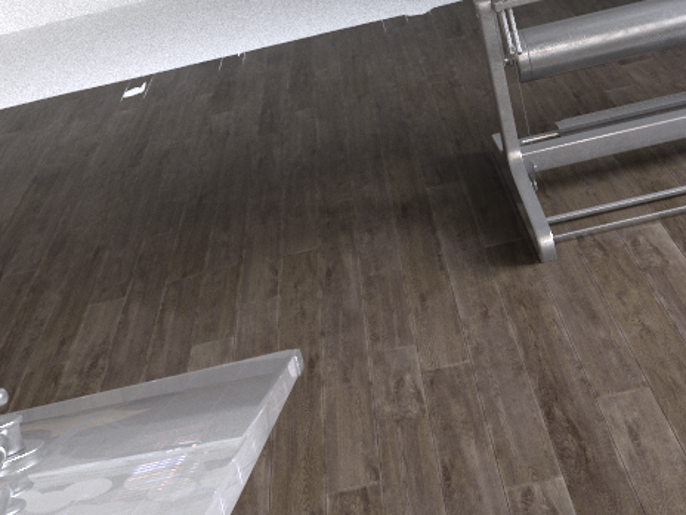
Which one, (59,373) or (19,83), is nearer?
(59,373)

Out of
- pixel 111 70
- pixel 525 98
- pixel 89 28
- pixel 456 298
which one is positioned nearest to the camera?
pixel 456 298

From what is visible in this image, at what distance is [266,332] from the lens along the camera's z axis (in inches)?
127

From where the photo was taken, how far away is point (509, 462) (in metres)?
2.45

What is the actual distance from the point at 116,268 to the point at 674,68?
6.47 ft

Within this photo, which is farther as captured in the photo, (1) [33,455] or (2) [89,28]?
(2) [89,28]

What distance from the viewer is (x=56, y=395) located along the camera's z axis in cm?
317

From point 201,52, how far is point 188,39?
0.39 m

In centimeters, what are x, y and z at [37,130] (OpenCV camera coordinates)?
(-131, -54, 563)

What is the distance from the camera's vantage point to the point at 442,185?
387 cm

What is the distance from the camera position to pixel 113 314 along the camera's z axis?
140 inches

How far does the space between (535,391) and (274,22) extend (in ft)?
13.8

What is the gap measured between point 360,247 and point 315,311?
37 cm

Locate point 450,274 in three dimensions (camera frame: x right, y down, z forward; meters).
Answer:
(0.27, 0.04, 3.28)

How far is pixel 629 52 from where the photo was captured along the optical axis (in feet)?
12.0

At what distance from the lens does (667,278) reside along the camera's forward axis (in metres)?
2.98

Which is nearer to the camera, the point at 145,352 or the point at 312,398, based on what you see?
the point at 312,398

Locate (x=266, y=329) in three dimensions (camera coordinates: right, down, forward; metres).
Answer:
(-0.19, 0.18, 3.24)

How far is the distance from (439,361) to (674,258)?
0.64 meters

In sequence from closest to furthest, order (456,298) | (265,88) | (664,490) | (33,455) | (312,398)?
(33,455), (664,490), (312,398), (456,298), (265,88)

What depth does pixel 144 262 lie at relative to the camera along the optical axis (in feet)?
12.7

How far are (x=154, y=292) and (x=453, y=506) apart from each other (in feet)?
4.93

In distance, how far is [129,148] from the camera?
503 centimetres
